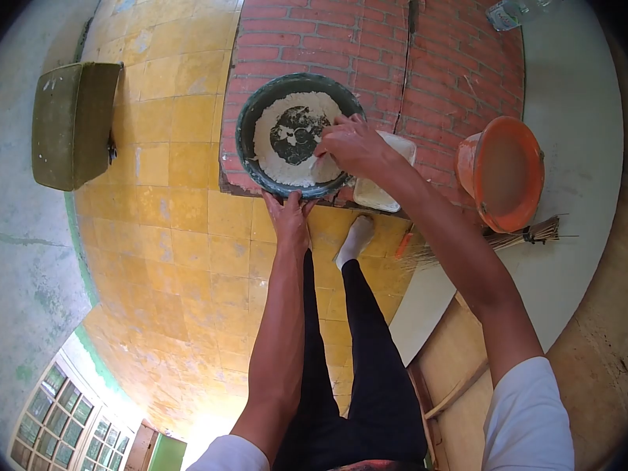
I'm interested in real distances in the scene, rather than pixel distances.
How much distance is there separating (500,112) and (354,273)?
762 millimetres

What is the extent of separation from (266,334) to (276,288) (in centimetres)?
7.7

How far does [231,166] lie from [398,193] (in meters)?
0.381

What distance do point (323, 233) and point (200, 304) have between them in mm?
754

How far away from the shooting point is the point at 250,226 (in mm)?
997

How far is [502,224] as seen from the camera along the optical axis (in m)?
0.411

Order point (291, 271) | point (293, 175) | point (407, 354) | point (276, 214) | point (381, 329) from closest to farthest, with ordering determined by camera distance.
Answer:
point (291, 271) → point (276, 214) → point (293, 175) → point (381, 329) → point (407, 354)

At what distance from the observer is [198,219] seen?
975 millimetres

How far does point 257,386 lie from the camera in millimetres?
286

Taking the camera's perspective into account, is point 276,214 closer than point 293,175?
Yes

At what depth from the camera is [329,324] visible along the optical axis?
1.222 m

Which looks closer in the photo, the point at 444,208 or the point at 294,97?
the point at 444,208

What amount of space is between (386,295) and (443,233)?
953mm

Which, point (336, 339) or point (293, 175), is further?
point (336, 339)

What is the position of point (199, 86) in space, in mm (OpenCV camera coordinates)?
(-449, -604, 748)

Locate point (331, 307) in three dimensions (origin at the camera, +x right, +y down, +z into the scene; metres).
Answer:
(0.089, 0.361, 1.183)

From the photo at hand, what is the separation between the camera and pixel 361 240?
3.354 feet

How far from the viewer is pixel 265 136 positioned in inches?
18.98

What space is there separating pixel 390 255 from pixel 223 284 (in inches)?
31.80

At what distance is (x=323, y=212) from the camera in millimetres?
959

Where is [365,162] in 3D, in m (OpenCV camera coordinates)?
(0.075, -0.107, 0.336)

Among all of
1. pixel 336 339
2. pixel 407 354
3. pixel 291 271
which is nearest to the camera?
pixel 291 271

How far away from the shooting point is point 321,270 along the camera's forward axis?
3.621ft
